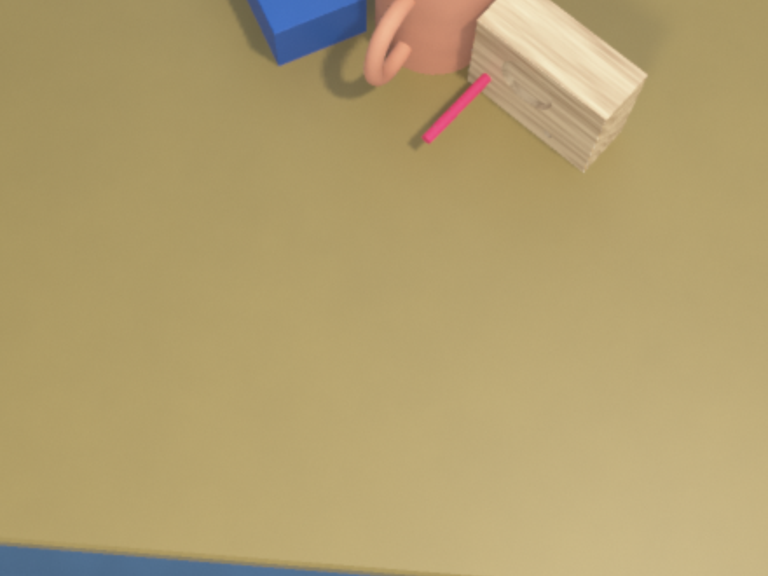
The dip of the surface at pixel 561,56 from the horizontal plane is 0°.
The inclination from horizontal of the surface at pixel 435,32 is 90°.
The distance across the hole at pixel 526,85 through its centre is 3.4 centimeters.
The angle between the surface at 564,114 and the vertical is 0°.
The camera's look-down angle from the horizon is 73°.
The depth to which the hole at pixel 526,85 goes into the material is 0.4 centimeters.
